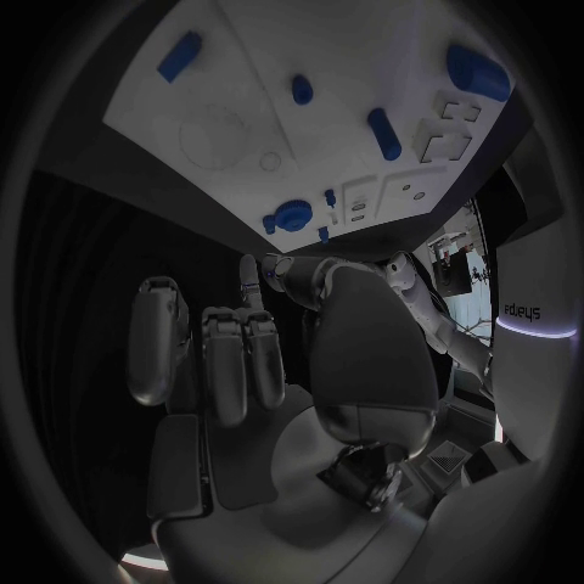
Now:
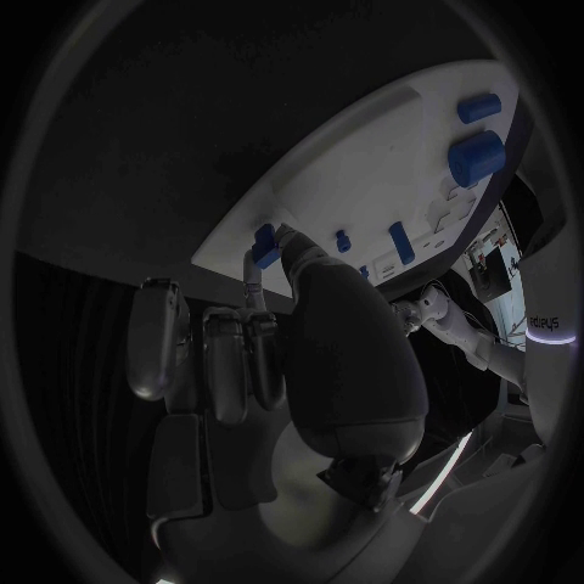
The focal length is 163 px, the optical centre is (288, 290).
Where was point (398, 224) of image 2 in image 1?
[380, 111]
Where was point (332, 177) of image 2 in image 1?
out of view
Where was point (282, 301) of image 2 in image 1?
[228, 223]
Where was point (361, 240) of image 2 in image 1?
[334, 121]
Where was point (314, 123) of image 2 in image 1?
out of view
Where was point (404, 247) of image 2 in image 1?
[387, 136]
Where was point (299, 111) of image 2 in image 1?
out of view
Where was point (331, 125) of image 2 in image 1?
out of view
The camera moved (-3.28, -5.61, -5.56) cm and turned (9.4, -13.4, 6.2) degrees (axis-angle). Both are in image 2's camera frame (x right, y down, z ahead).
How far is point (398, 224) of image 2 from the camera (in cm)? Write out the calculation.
Match in image 1: (380, 111)
Lens distortion: too large to triangulate
Depth by eye ~ 15.1 cm
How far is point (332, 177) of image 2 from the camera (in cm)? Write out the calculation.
Match in image 1: out of view, so can't triangulate
Depth by eye ~ 9.6 cm
